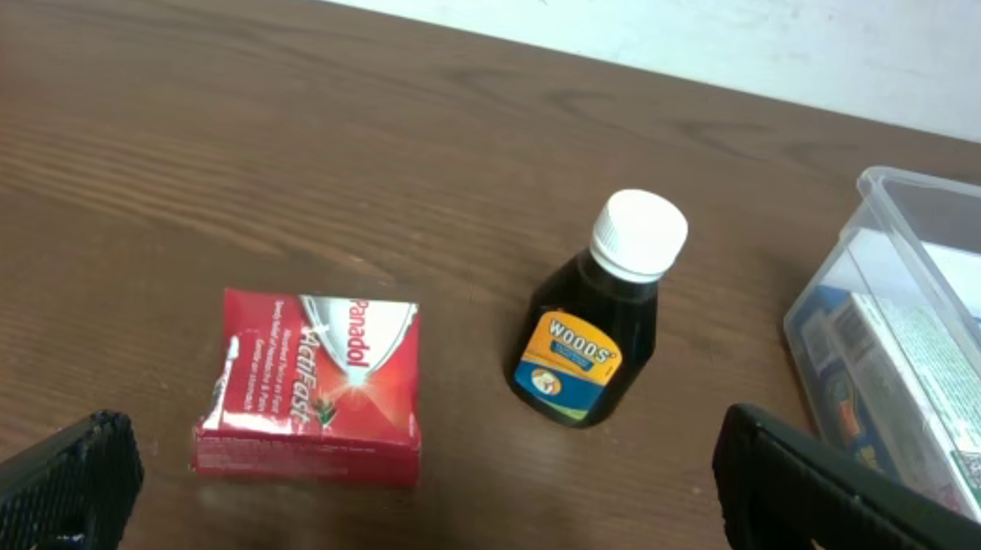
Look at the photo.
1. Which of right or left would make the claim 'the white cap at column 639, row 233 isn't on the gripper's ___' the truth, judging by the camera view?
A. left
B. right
A
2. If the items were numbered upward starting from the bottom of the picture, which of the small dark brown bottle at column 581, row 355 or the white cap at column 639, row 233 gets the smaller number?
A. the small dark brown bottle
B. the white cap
A
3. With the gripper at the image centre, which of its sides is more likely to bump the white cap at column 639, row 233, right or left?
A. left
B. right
B
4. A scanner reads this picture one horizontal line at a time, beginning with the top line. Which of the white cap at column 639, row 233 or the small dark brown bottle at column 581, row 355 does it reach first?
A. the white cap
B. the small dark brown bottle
A
